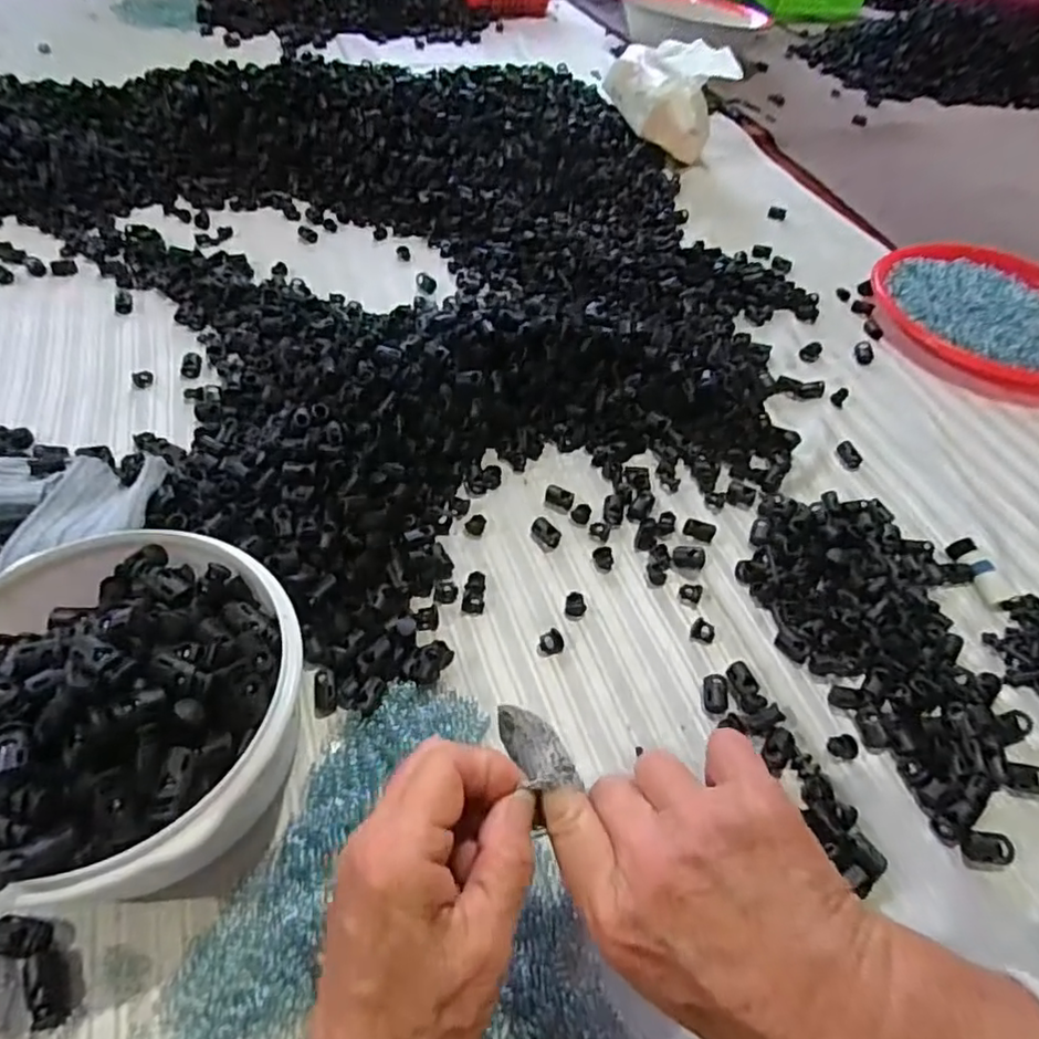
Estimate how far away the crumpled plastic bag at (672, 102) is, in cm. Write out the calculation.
Endpoints: (728, 47), (671, 157)
Physical size ≈ 14.8 cm
Size in pixels = √((728 − 671)² + (157 − 47)²) = 124 px
Focal length ≈ 660 px
Distance from the camera = focal length × physical size ÷ size in pixels = 660 × 14.8 ÷ 124 = 78.8 cm
